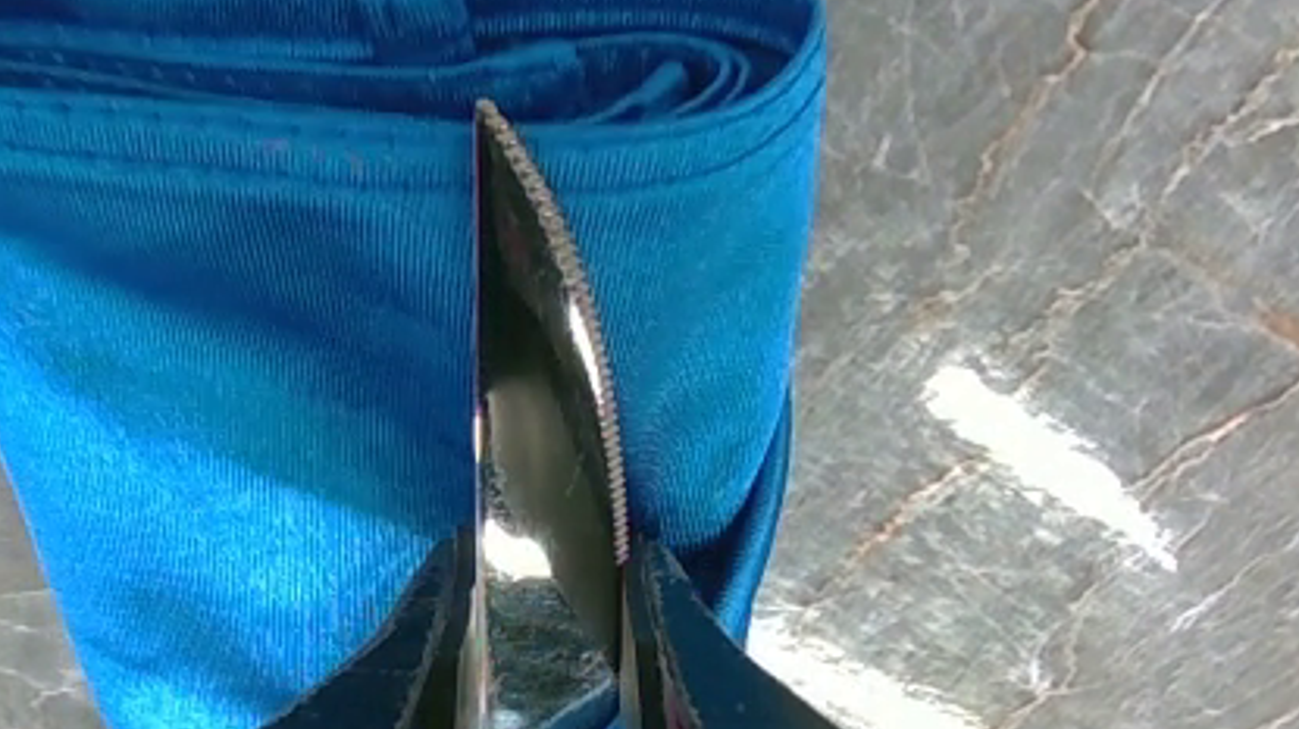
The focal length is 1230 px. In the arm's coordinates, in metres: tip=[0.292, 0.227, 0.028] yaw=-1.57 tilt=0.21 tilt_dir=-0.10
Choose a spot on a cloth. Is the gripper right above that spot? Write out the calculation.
Cloth: pixel (267, 264)
Where the gripper would land: (554, 562)
Error right in the image ≈ -0.030 m
Error up in the image ≈ 0.038 m
Image right, in the arm's axes = (cos(yaw), sin(yaw)) = (cos(-1.57), sin(-1.57)) = (0.001, -1.000)
Image up, in the arm's axes = (-sin(yaw), cos(yaw)) = (1.000, 0.001)
Move = error right × image right + error up × image up = -0.030 × (0.001, -1.000) + 0.038 × (1.000, 0.001) = (0.038, 0.030) m
New position = tip + move = (0.292, 0.227) + (0.038, 0.030) = (0.330, 0.257) m
Distance to move = √(0.038² + 0.030²) = 0.048 m
Lined up (within 0.02 m)? 0.048 ≥ 0.02, so no
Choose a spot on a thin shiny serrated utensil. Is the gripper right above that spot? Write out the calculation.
Thin shiny serrated utensil: pixel (530, 308)
Where the gripper would land: (554, 562)
Error right in the image ≈ -0.002 m
Error up in the image ≈ 0.037 m
Image right, in the arm's axes = (cos(yaw), sin(yaw)) = (cos(-1.57), sin(-1.57)) = (0.001, -1.000)
Image up, in the arm's axes = (-sin(yaw), cos(yaw)) = (1.000, 0.001)
Move = error right × image right + error up × image up = -0.002 × (0.001, -1.000) + 0.037 × (1.000, 0.001) = (0.037, 0.002) m
New position = tip + move = (0.292, 0.227) + (0.037, 0.002) = (0.329, 0.229) m
Distance to move = √(0.037² + 0.002²) = 0.037 m
Lined up (within 0.02 m)? 0.037 ≥ 0.02, so no
